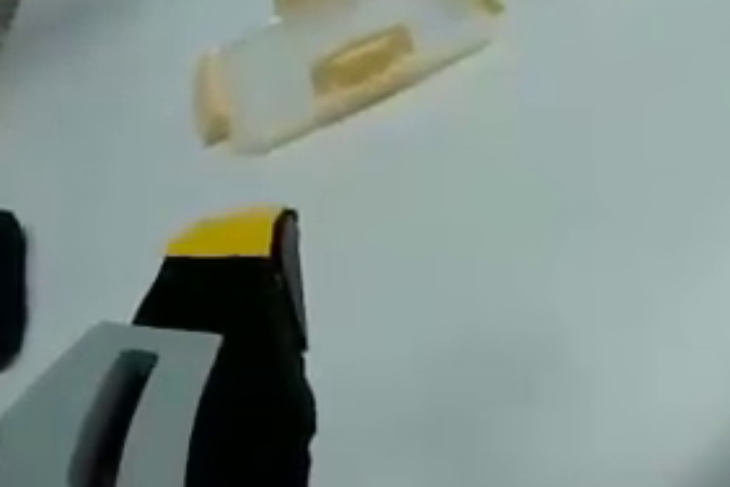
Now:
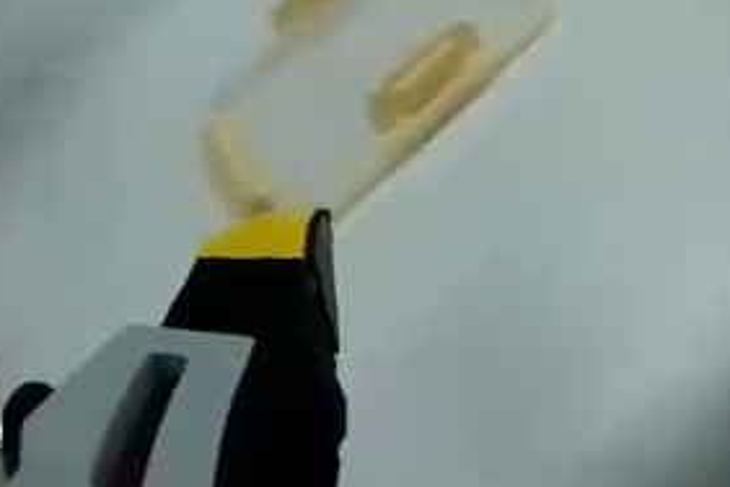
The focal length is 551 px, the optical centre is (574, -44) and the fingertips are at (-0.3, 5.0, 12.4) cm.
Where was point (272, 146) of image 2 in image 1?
[237, 87]
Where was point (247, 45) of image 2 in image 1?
[253, 21]
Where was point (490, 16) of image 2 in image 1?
[429, 30]
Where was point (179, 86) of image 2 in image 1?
[189, 40]
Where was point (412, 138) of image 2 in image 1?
[341, 104]
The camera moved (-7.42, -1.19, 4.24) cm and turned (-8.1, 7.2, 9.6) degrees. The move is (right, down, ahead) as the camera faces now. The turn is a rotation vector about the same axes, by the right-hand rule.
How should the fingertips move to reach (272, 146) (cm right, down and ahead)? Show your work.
In image 1: (237, 87)
Lens distortion: too large to triangulate
Depth ≈ 21.6 cm
Right of the camera ≈ -14.0 cm
Down from the camera ≈ 8.8 cm
From the fingertips = (right, down, depth) - fingertips = (-14.0, 8.8, 21.6) - (-0.3, 5.0, 12.4) = (-13.7, 3.8, 9.2) cm
Would the fingertips close on that exact spot? no
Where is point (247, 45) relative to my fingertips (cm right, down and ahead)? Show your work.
In image 1: (253, 21)
Lens distortion: too large to triangulate
Depth ≈ 27.1 cm
Right of the camera ≈ -18.7 cm
Down from the camera ≈ 5.1 cm
From the fingertips = (right, down, depth) - fingertips = (-18.7, 5.1, 27.1) - (-0.3, 5.0, 12.4) = (-18.4, 0.1, 14.7) cm
Would the fingertips close on that exact spot? no
